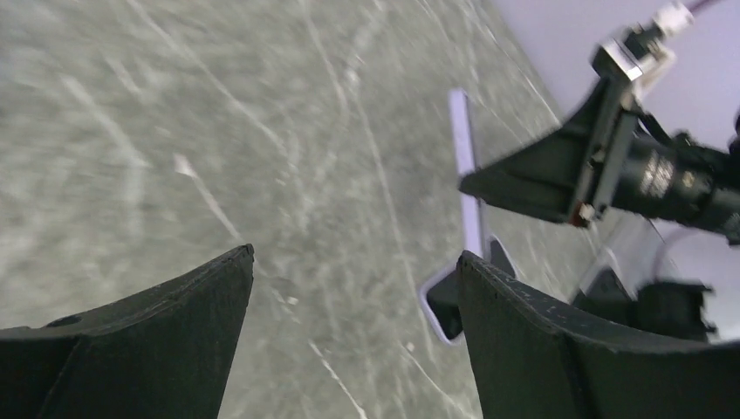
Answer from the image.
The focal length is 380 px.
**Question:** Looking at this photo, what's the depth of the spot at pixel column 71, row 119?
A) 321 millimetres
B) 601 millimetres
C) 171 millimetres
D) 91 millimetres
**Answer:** A

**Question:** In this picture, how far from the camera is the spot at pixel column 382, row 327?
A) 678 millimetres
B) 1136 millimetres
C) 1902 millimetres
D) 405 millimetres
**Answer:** D

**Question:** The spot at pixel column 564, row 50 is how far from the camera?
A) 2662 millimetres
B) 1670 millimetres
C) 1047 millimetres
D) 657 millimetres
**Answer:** D

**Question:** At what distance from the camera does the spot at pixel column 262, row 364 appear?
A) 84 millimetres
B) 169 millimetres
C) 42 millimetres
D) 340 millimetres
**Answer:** D

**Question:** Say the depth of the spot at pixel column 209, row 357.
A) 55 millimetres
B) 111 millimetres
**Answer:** B

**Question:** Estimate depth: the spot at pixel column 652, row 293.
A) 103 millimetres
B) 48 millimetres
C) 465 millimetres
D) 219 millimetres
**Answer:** C

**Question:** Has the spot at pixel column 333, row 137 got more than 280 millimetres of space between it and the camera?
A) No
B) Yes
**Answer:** B

